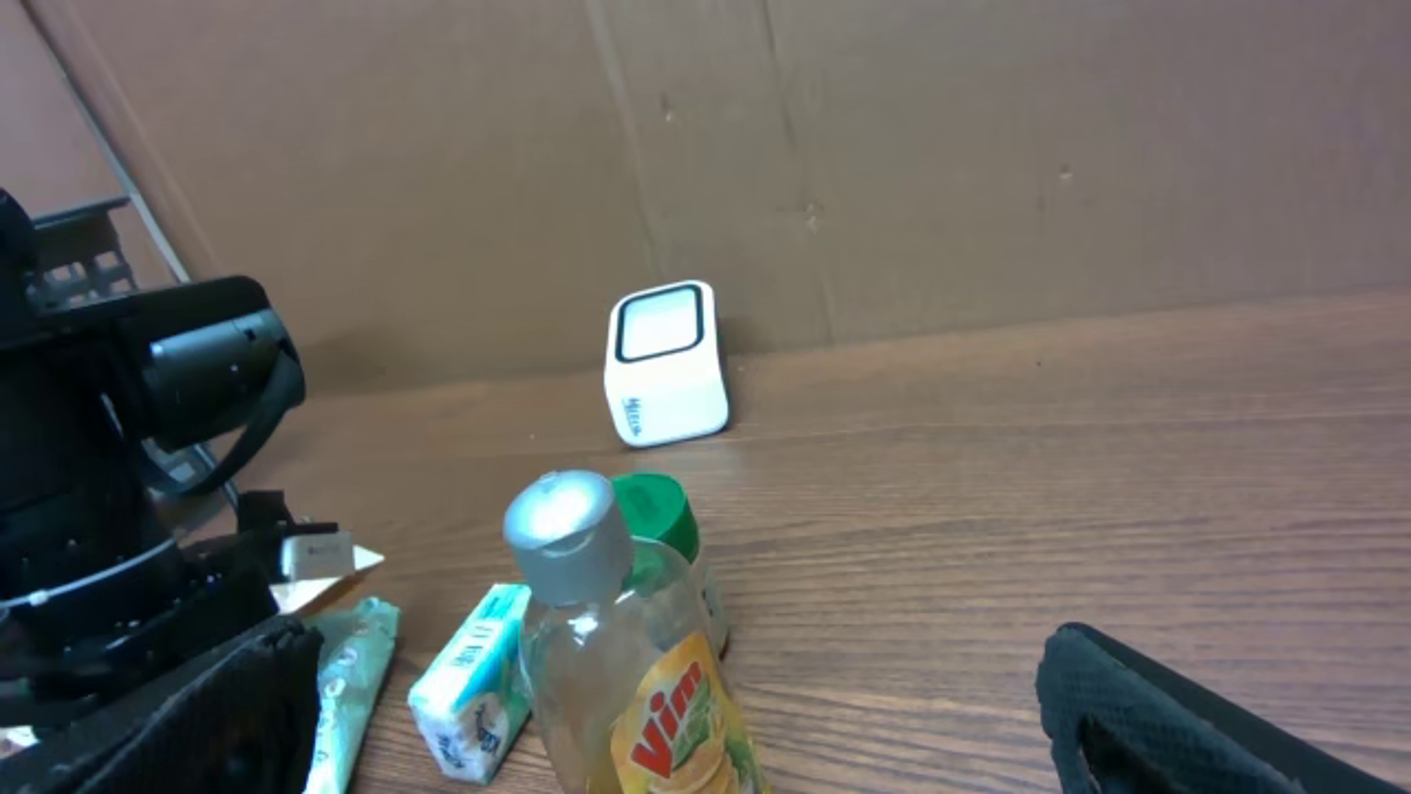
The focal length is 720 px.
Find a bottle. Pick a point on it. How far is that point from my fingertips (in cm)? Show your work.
Where the fingertips would meet: at (698, 655), depth ≈ 9.5 cm
Bottle: at (640, 717), depth ≈ 19.7 cm
Ahead = object depth - fingertip depth = 19.7 - 9.5 = 10.2 cm
Right of the fingertips ≈ -1.6 cm
Down from the fingertips ≈ 5.5 cm
Total distance = sqrt(ahead^2 + right^2 + down^2) = sqrt(10.2^2 + (-1.6)^2 + 5.5^2) = 11.7 cm
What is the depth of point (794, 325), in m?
0.643
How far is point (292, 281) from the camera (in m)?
0.860
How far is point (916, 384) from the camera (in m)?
0.533
